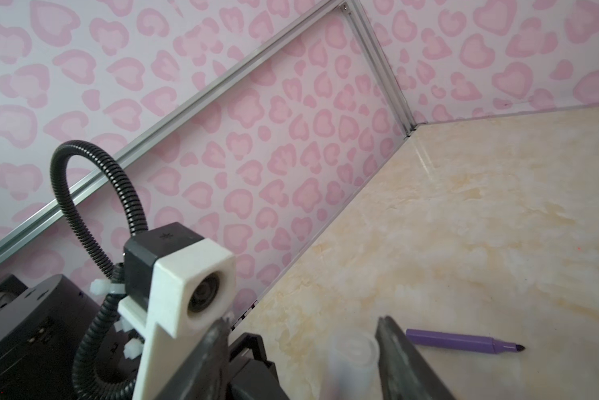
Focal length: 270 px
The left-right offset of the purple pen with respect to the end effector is fifteen centimetres right.
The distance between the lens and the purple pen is thirty-three centimetres.
